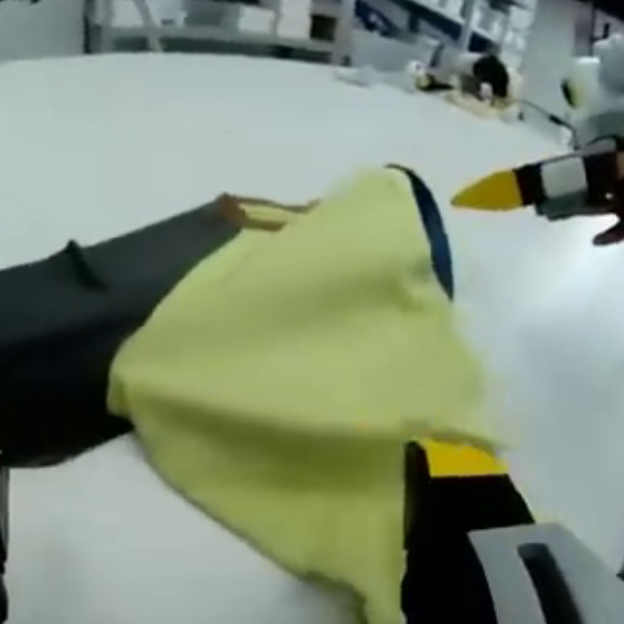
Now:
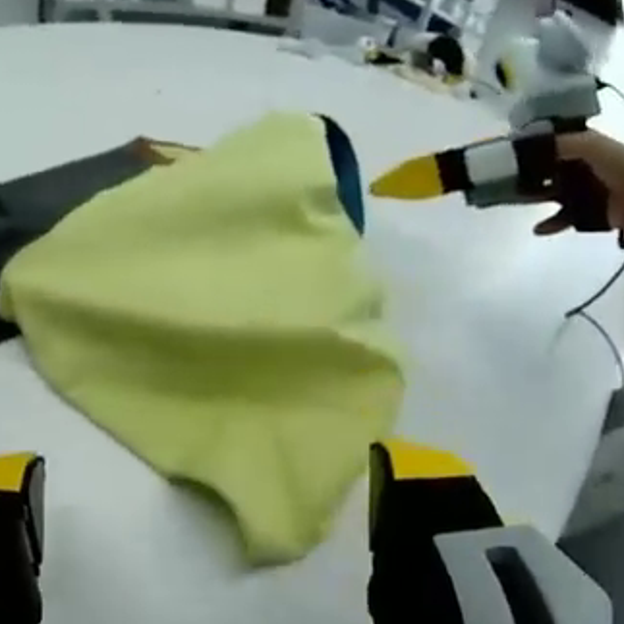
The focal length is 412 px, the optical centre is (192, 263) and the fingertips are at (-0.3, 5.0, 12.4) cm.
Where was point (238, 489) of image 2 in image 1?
[364, 580]
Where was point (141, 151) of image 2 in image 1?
[228, 211]
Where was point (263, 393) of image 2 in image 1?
[385, 486]
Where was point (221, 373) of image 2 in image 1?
[347, 472]
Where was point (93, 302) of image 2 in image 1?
[213, 401]
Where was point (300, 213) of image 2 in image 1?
[399, 286]
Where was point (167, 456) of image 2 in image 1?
[295, 554]
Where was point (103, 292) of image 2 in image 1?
[223, 389]
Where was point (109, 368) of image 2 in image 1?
[232, 468]
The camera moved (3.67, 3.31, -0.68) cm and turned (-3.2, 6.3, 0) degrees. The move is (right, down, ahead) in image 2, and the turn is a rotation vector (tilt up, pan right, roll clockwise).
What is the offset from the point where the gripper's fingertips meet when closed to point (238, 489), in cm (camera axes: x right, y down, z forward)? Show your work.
Match in image 1: (364, 580)
Lens distortion: too large to triangulate
Depth ~ 13.6 cm
Right of the camera ~ 1.7 cm
Down from the camera ~ 8.4 cm
From the fingertips = (right, down, depth) - fingertips = (1.7, 8.4, 13.6) - (-0.3, 5.0, 12.4) = (2.0, 3.4, 1.2) cm
Is that point where the fingertips would close? no
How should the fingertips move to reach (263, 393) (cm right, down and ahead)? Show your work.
Match in image 1: (385, 486)
Lens distortion: too large to triangulate
Depth ~ 16.6 cm
Right of the camera ~ 3.0 cm
Down from the camera ~ 5.5 cm
From the fingertips = (right, down, depth) - fingertips = (3.0, 5.5, 16.6) - (-0.3, 5.0, 12.4) = (3.3, 0.5, 4.2) cm
Is that point where the fingertips would close? no
